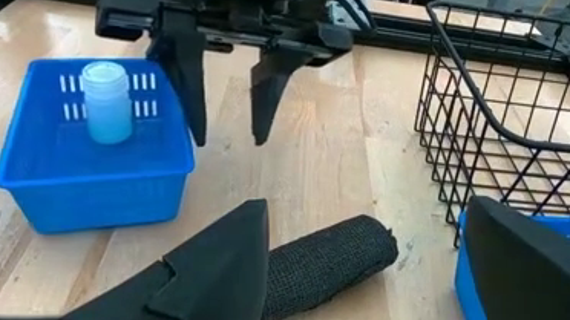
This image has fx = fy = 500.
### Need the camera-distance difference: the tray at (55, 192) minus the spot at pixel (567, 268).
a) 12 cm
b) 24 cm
b

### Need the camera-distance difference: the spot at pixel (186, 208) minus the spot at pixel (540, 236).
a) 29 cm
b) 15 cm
a

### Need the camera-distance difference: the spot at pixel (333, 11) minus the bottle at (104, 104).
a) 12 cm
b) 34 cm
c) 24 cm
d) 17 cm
c

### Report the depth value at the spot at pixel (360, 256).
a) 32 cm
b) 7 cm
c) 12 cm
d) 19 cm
a

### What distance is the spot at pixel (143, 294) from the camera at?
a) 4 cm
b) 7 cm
b

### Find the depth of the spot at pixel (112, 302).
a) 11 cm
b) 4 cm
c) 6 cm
c

